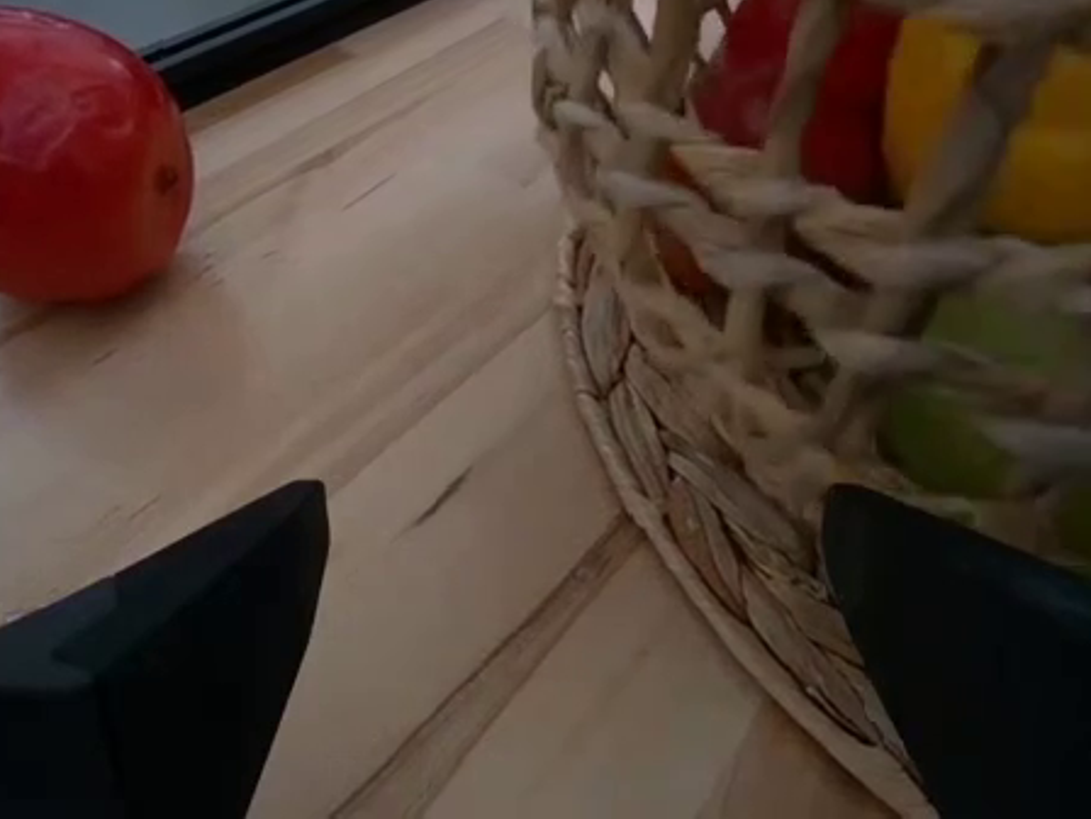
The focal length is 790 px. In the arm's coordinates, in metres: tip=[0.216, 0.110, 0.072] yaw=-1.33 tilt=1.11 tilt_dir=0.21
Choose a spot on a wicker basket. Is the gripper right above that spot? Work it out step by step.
Wicker basket: at (739, 522)
Going straight down, the gripper lands at: (549, 727)
Offset right in the image ≈ 0.047 m
Offset up in the image ≈ 0.047 m
Image right, in the arm's axes = (cos(yaw), sin(yaw)) = (cos(-1.33), sin(-1.33)) = (0.238, -0.971)
Image up, in the arm's axes = (-sin(yaw), cos(yaw)) = (0.971, 0.238)
Move = offset right * image right + offset up * image up = 0.047 * (0.238, -0.971) + 0.047 * (0.971, 0.238) = (0.057, -0.034) m
Goal = tip + move = (0.216, 0.110) + (0.057, -0.034) = (0.273, 0.076) m
Distance to move = sqrt(0.057^2 + (-0.034)^2) = 0.066 m
Lined up (within 0.02 m)? 0.066 >= 0.02, so no
